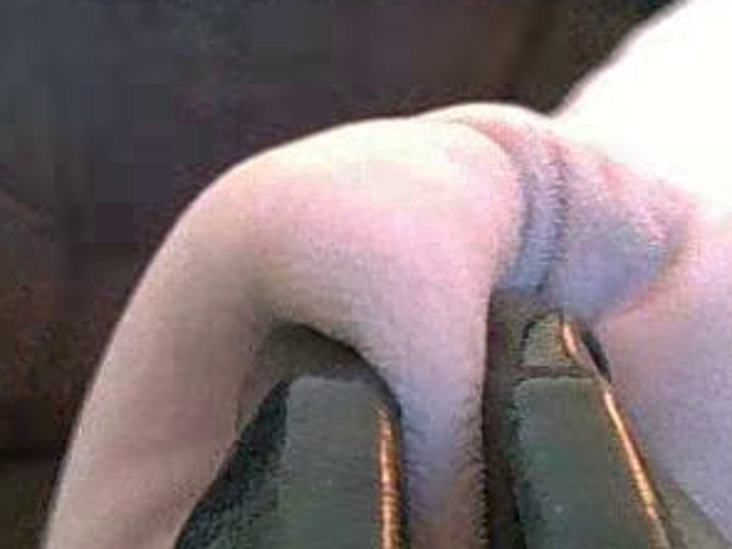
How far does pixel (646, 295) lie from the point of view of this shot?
0.115m, roughly.

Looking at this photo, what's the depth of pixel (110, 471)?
I'd say 0.109m.

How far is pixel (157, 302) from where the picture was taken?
I'd say 0.099m.

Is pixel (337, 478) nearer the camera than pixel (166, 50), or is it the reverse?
I'd say pixel (337, 478).

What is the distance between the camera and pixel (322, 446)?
Around 0.069m.

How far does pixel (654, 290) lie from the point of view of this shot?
Somewhere near 0.115m.

